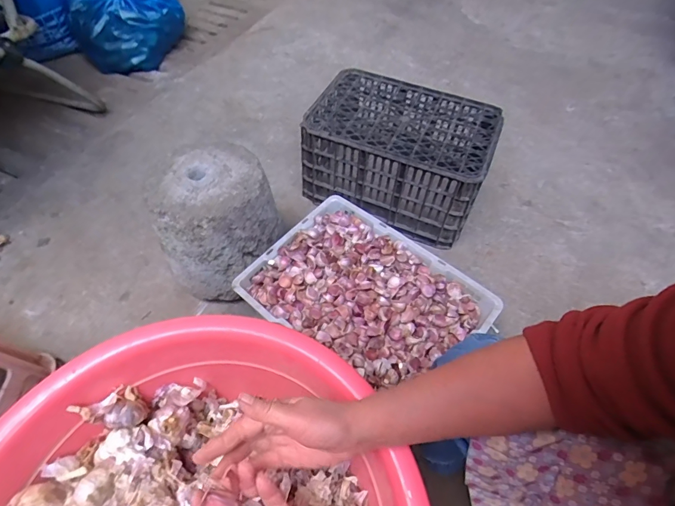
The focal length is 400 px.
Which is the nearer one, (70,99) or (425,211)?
(425,211)

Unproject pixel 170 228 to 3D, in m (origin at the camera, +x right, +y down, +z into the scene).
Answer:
(-0.336, -0.049, 0.800)

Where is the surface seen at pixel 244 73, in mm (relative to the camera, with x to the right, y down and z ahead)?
(-362, -704, 1551)

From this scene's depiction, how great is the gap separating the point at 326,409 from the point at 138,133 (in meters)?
1.33

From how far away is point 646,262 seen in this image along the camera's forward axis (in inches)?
45.43

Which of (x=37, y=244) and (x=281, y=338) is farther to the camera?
(x=37, y=244)

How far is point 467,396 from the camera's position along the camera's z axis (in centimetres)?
37.8

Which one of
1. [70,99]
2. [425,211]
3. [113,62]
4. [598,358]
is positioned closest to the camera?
[598,358]

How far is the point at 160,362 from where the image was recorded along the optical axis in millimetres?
512

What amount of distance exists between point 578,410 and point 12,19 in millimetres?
1549

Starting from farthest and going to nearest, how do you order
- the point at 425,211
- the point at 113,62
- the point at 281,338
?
the point at 113,62, the point at 425,211, the point at 281,338

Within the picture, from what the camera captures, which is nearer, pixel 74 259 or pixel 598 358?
pixel 598 358

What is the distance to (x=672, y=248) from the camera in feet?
3.96

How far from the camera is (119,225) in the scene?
1120 mm

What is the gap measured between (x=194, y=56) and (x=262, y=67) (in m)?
0.32

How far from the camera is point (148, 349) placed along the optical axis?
0.50 metres

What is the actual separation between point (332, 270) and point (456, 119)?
0.57 metres

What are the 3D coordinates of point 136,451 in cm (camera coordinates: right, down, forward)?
(-24.1, 23.8, 47.5)

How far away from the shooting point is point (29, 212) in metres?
1.17

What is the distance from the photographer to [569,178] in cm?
138.2

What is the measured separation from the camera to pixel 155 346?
495 millimetres

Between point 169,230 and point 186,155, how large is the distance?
0.18 meters

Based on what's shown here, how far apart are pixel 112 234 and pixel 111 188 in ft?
0.80
